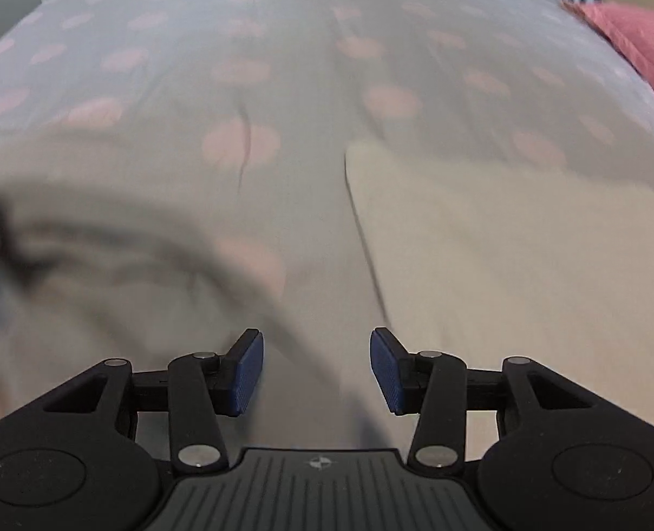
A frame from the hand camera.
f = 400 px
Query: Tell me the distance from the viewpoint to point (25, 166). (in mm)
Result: 298 mm.
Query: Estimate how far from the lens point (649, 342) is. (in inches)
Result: 9.9 in.
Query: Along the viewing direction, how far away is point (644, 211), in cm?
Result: 35.7 cm.
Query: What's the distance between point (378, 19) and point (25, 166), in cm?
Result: 55.9 cm.
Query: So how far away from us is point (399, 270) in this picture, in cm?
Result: 27.0 cm.
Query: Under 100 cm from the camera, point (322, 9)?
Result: Yes.
